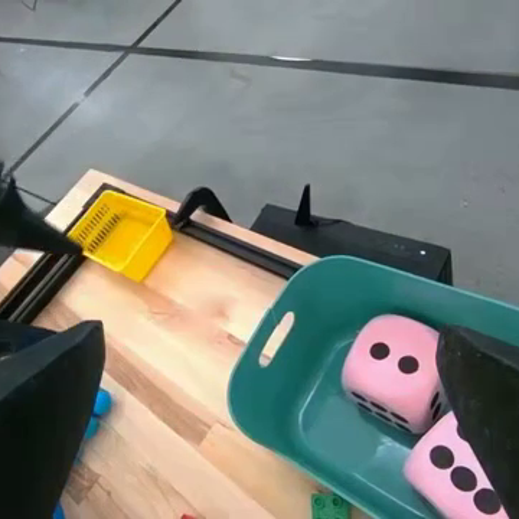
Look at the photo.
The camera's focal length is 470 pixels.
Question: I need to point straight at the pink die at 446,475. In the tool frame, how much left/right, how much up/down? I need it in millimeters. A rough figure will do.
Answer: 150 to the right, 214 down

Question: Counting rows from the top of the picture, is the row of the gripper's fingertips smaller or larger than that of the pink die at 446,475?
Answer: smaller

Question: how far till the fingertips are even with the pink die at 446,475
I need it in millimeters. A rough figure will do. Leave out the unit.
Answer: 172

